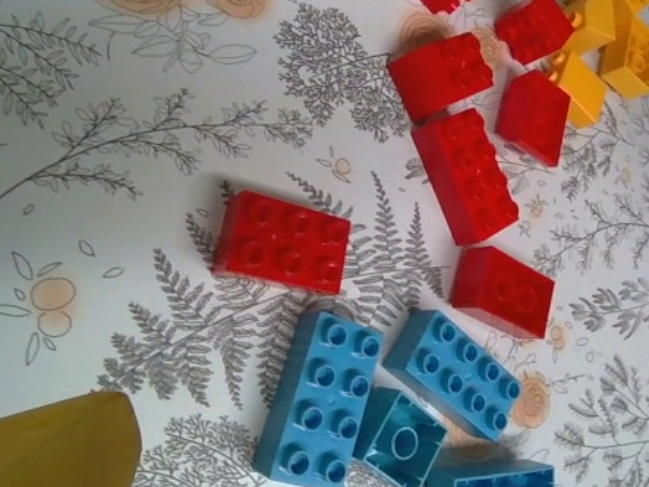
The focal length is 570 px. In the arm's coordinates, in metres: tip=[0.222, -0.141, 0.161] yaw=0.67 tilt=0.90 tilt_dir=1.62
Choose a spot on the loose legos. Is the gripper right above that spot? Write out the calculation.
Loose legos: pixel (466, 175)
Spot straight below the gripper: (185, 377)
Gap right in the picture: about 0.121 m
Gap up in the picture: about 0.092 m
Picture right, in the arm's axes = (cos(yaw), sin(yaw)) = (cos(0.67), sin(0.67)) = (0.784, 0.621)
Picture up, in the arm's axes = (-sin(yaw), cos(yaw)) = (-0.621, 0.784)
Move = gap right * picture right + gap up * picture up = 0.121 * (0.784, 0.621) + 0.092 * (-0.621, 0.784) = (0.038, 0.147) m
Target = tip + move = (0.222, -0.141) + (0.038, 0.147) = (0.260, 0.006) m
Distance to move = sqrt(0.038^2 + 0.147^2) = 0.152 m
Lined up (within 0.02 m)? 0.152 >= 0.02, so no
